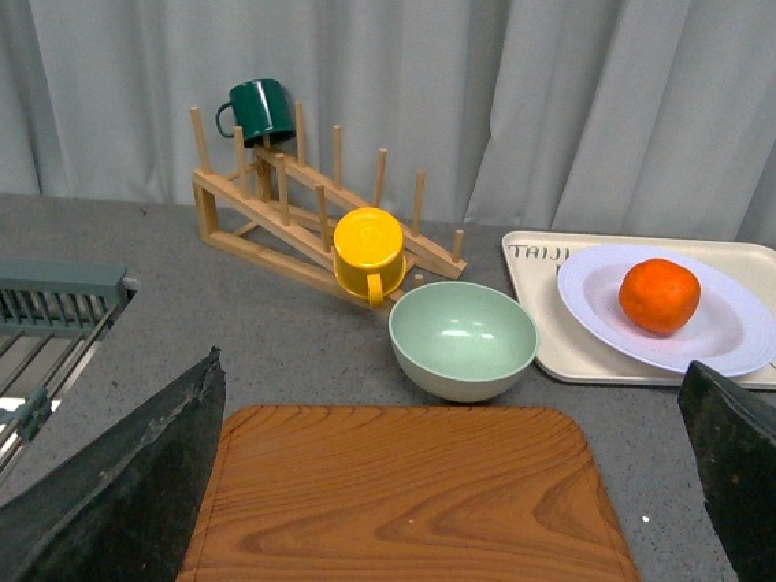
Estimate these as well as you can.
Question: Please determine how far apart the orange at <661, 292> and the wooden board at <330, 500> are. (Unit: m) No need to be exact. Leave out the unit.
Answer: 0.38

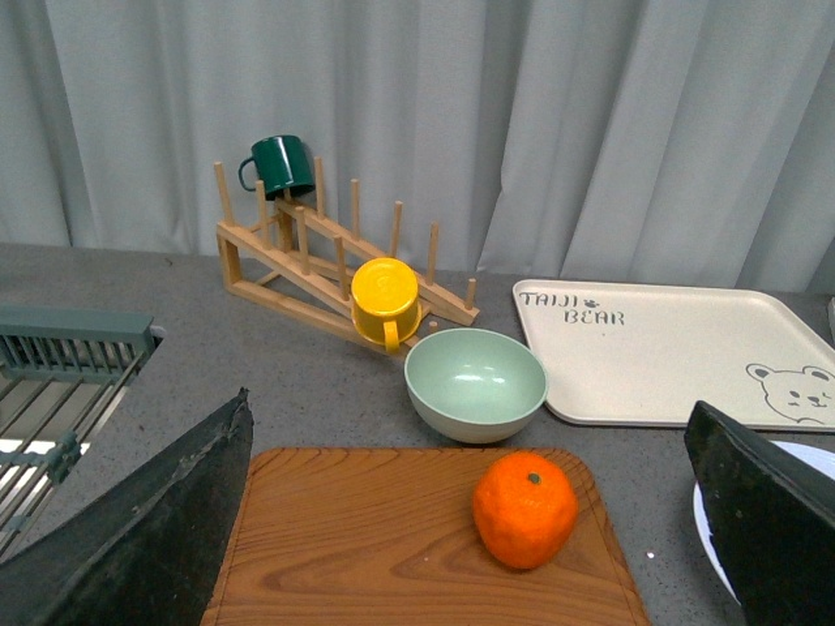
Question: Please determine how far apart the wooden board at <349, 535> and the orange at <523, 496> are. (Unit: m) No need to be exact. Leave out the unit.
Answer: 0.14

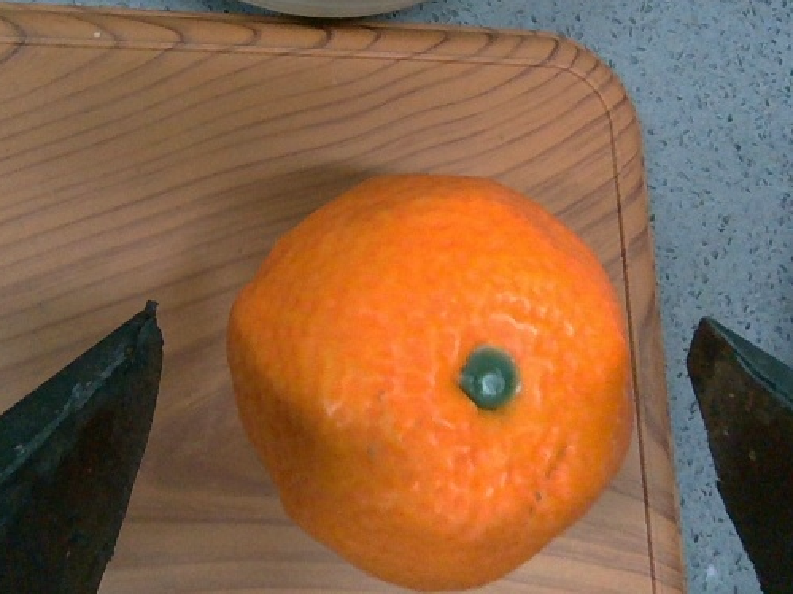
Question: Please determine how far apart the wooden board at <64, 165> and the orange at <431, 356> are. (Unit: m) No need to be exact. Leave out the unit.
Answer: 0.11

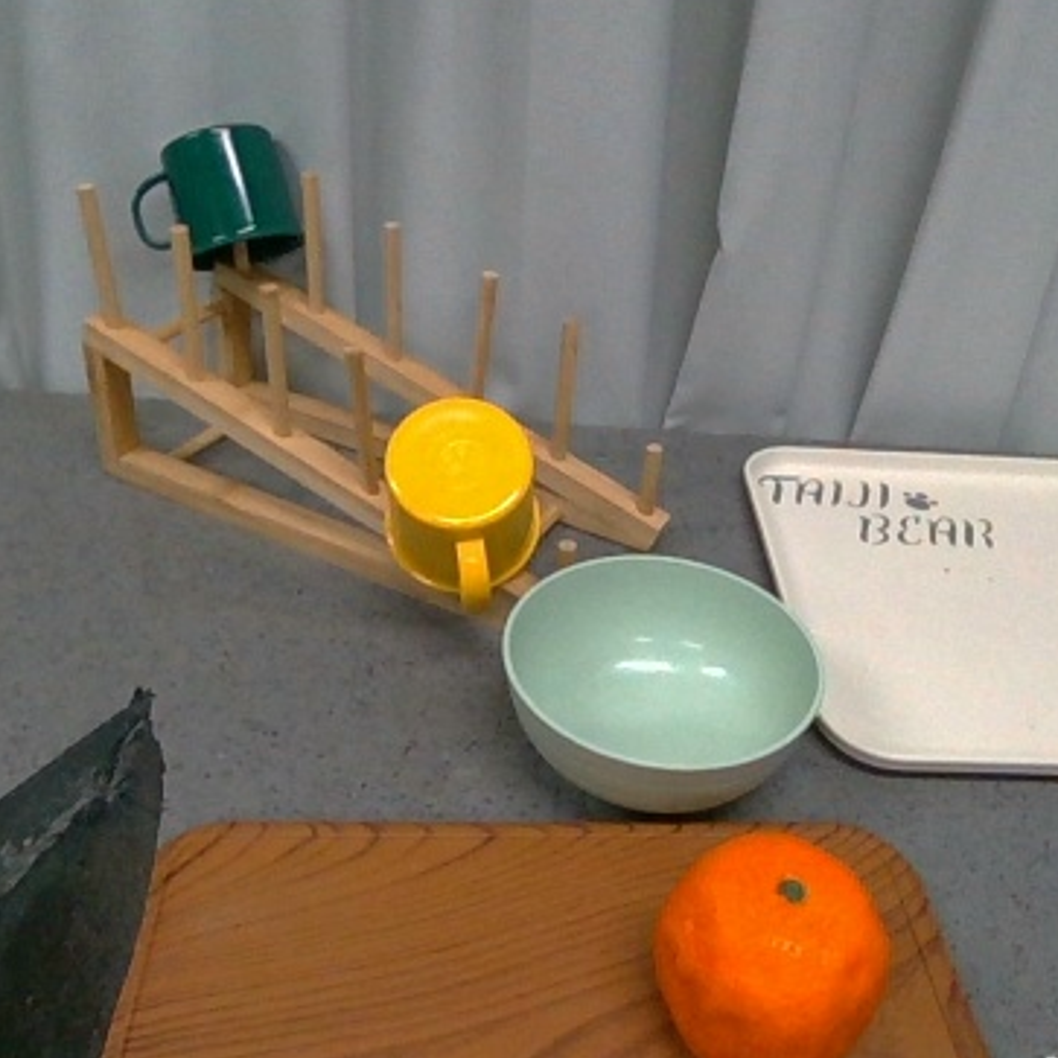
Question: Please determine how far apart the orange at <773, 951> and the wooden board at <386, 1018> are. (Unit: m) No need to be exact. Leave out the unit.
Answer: 0.14

